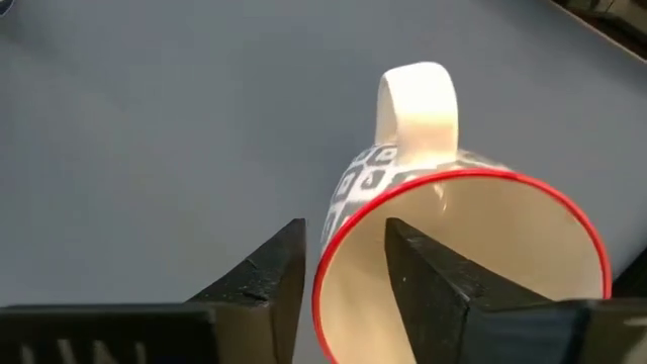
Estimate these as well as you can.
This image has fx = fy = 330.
Describe the move, relative to the hand, that would put the fingertips at the red-rimmed grey-patterned mug at pixel (456, 192). [inches] Return JSON. Use signs: + is right and up and forward.
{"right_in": 1.7, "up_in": 0.2, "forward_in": 1.0}

Exercise: find the lateral displacement from the fingertips to the handle at pixel (414, 96). [inches] Return JSON. Count right as positive.
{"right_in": 0.8}

Looking down the gripper's axis, how far ahead of the tips is the handle at pixel (414, 96) in inches? Return JSON.
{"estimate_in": 0.5}

wrist cam says up or down from the gripper axis for the handle at pixel (414, 96)? Return JSON.
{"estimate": "up"}

